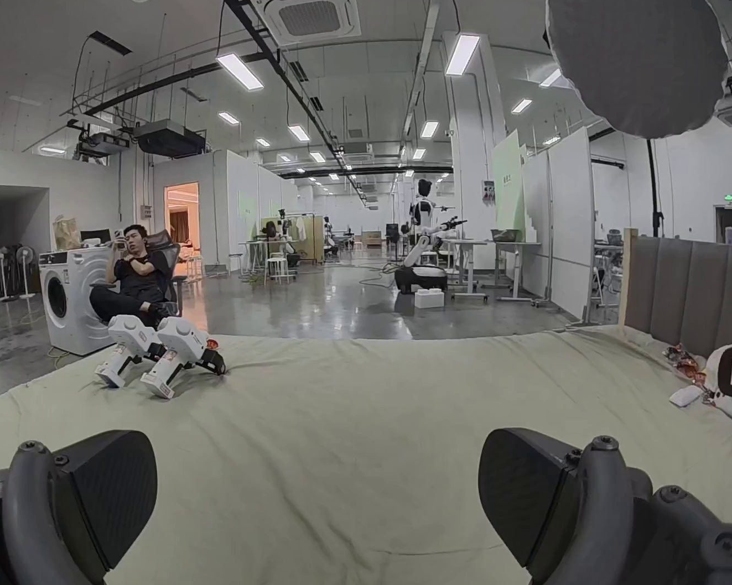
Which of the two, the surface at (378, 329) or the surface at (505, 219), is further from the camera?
the surface at (505, 219)

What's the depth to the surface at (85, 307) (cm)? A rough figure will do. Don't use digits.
one hundred seventy centimetres

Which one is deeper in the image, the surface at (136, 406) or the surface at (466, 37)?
the surface at (466, 37)

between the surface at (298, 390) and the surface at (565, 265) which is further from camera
the surface at (565, 265)

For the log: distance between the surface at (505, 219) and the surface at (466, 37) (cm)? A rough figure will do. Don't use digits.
two hundred forty-seven centimetres

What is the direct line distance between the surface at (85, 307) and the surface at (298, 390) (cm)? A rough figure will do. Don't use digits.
two hundred seventeen centimetres

